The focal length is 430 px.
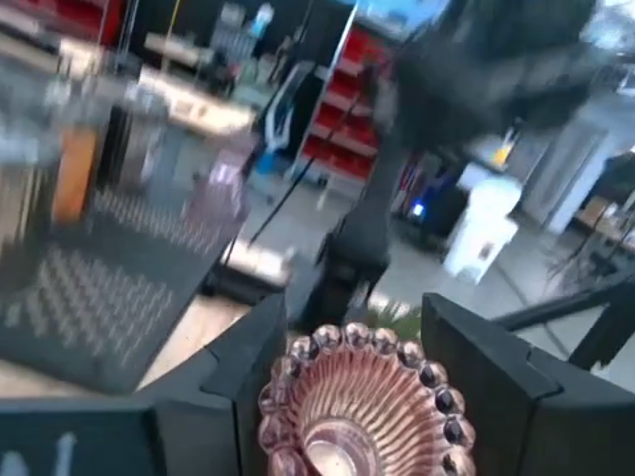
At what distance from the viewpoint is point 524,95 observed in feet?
0.704

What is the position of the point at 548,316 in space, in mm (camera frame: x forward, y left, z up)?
(560, -304, -104)

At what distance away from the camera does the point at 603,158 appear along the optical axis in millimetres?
5029

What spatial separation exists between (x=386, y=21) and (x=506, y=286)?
9.468ft

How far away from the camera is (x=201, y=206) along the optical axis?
0.430m

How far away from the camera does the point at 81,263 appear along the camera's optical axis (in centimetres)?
29.5

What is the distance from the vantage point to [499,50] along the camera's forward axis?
21.6cm

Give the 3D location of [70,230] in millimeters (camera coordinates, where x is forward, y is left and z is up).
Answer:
(325, 188, 5)

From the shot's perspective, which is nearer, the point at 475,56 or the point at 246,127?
the point at 475,56

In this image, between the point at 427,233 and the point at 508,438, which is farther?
the point at 427,233

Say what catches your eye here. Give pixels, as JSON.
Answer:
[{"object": "pink glass candle stick holder", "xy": [364, 405]}]

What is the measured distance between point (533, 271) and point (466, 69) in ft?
16.799

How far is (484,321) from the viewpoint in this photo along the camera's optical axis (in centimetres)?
8.7

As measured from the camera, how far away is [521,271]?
4573 millimetres

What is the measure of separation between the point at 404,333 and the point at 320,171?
4.052 metres

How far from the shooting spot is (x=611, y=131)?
16.534 feet

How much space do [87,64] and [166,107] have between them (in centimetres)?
164.8

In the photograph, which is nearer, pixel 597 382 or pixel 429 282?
pixel 597 382
